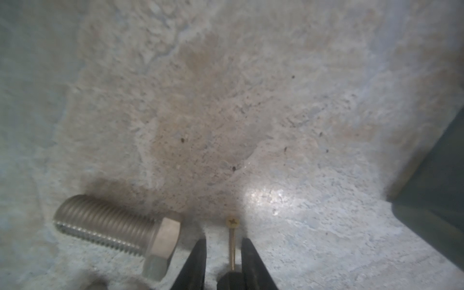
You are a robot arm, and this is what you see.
1. If I want to set a napkin beside the thin brass screw at x=232, y=241 on the side facing the silver bolt at x=118, y=231, which side of the thin brass screw at x=232, y=241 is that in the image, right or left?
left
2. Which way, left or right in the image, would the silver bolt at x=118, y=231 be shoved if the thin brass screw at x=232, y=241 were pushed straight into it?
left
